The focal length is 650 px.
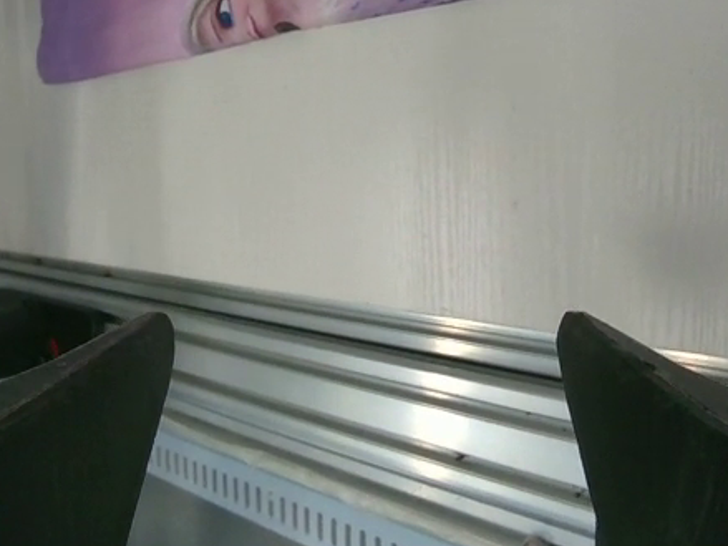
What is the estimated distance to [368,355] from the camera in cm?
36.9

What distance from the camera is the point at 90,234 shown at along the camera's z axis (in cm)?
54.3

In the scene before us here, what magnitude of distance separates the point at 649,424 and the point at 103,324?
509 mm

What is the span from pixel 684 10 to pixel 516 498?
0.230 meters

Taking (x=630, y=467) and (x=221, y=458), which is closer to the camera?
(x=630, y=467)

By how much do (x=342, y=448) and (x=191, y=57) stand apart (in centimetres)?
27.4

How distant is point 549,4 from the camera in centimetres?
27.8

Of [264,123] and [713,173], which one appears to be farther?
[264,123]

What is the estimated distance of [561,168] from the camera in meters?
0.286

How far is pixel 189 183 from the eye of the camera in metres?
0.453

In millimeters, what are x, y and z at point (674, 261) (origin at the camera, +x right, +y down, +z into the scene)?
(127, -5, 262)

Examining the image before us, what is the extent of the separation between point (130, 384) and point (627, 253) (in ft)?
0.712

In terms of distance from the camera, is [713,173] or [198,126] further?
[198,126]

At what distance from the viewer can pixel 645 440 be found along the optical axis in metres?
0.104

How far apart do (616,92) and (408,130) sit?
10.7cm

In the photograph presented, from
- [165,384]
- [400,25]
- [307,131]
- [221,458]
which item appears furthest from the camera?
[221,458]

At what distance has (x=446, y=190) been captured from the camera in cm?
32.4

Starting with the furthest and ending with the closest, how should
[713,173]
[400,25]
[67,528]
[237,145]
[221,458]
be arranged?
[221,458] > [237,145] > [400,25] > [713,173] > [67,528]

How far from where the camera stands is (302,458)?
16.12 inches

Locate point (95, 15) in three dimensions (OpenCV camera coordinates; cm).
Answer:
(-21.1, -20.1, 49.9)

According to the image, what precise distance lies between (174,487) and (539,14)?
1.352 ft

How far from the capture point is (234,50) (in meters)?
0.408

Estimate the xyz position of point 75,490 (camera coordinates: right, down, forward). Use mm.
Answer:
(-45, 34, 104)
